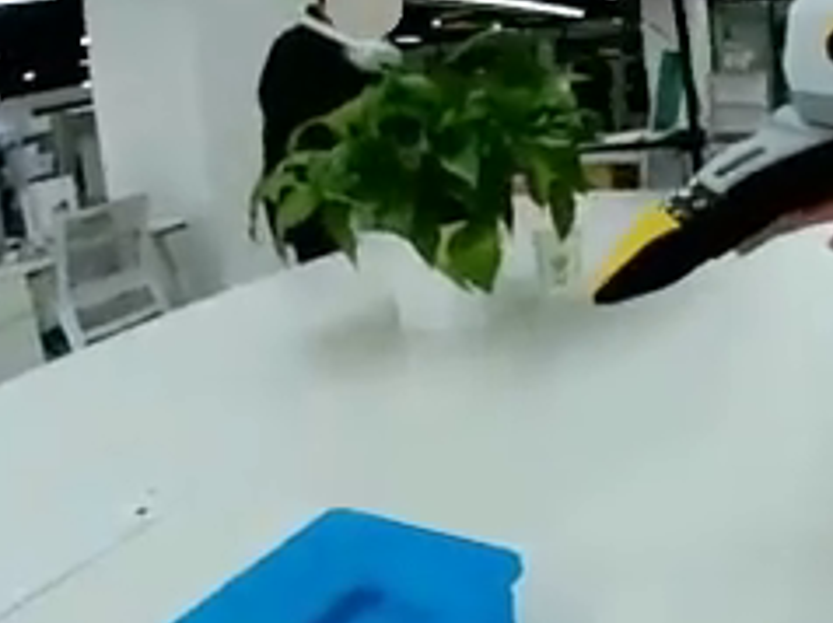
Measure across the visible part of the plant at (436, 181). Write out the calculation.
Actual size ≈ 30.7 cm
Opposite edges: (341, 245), (571, 91)
Size in the image = √((571 − 341)² + (245 − 91)²) = 277 px
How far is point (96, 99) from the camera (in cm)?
321.8
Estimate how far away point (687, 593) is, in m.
0.373
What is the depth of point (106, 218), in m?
2.544
